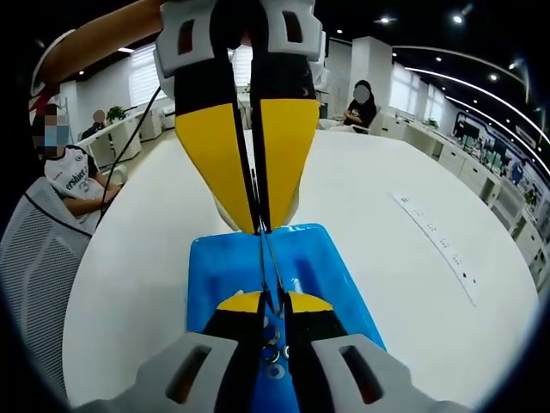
Estimate the distance between the camera and point x=398, y=173. (in centimeters)

Depth: 40.9 cm.

Which of point x=273, y=281 and the washers seen at x=272, y=351 is at the greater distance from the camera?

Point x=273, y=281 is deeper.

In the actual world, the washers seen at x=272, y=351 are how far from point x=273, y=281, in centimeters?

Approximately 7.2 cm.

Can you measure point x=398, y=173 to point x=166, y=236, in centimeters?

Roughly 53.7 cm.

Could you estimate how far point x=171, y=127 is from the camera, in centimeters?

362.1 cm, roughly.

Tell me how far into the scene point x=345, y=239 sits, measured from the camera. (in centimeters)

About 22.5 cm from the camera.

